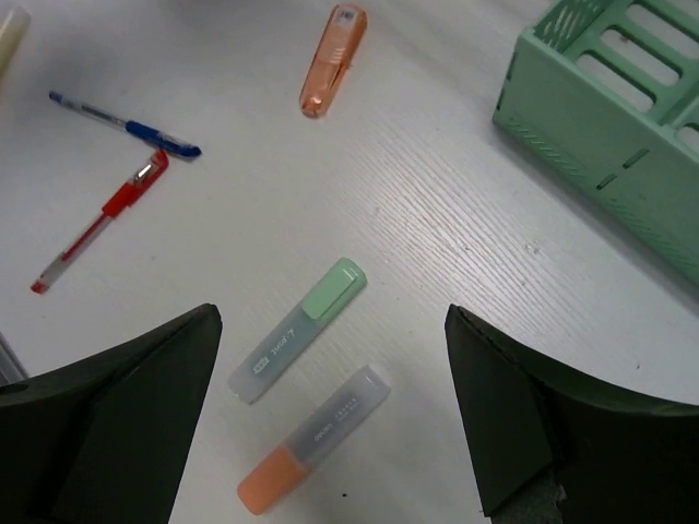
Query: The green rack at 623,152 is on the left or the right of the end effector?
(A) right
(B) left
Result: (A) right
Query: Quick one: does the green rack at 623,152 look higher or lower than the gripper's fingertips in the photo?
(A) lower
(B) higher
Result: (B) higher
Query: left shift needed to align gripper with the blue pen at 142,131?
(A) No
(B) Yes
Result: (B) Yes
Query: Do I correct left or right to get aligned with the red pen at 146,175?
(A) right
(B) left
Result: (B) left
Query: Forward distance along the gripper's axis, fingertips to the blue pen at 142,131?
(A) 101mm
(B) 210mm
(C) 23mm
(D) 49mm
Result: (B) 210mm
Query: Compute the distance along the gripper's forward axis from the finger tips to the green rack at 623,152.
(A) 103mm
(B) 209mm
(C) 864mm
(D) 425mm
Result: (A) 103mm
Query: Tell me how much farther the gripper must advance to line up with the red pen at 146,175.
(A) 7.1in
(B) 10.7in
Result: (A) 7.1in
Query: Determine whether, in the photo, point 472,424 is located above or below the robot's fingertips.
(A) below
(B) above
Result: (A) below
